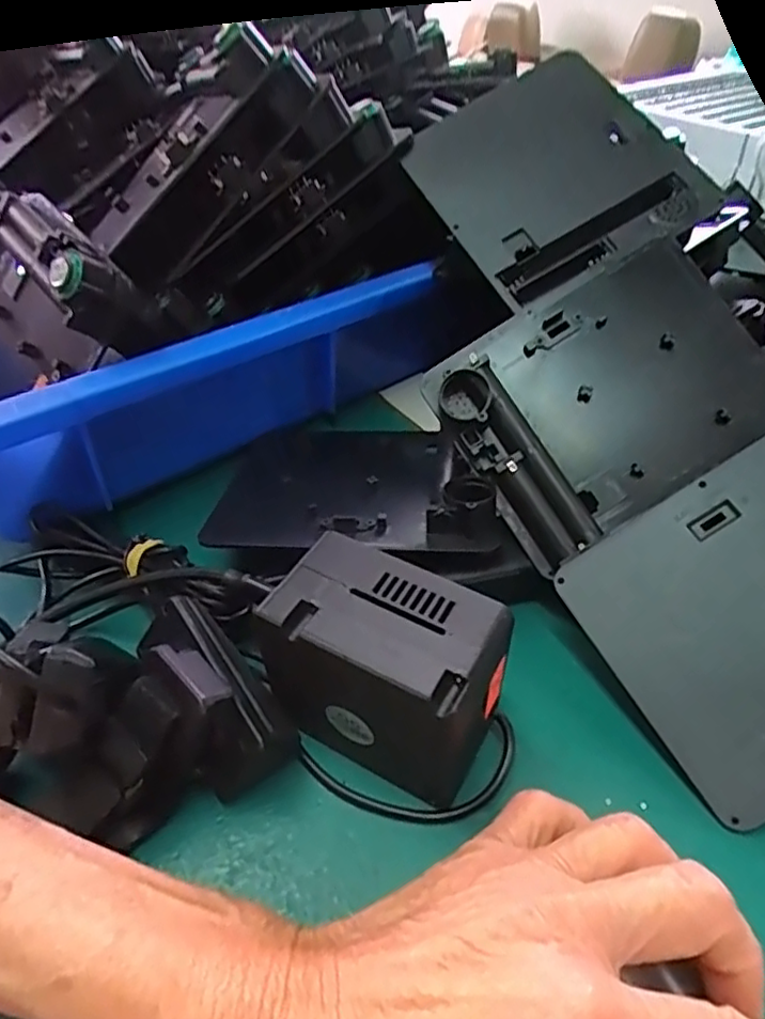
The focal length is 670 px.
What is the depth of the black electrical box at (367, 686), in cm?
23.7
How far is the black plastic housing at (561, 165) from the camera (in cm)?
33.4
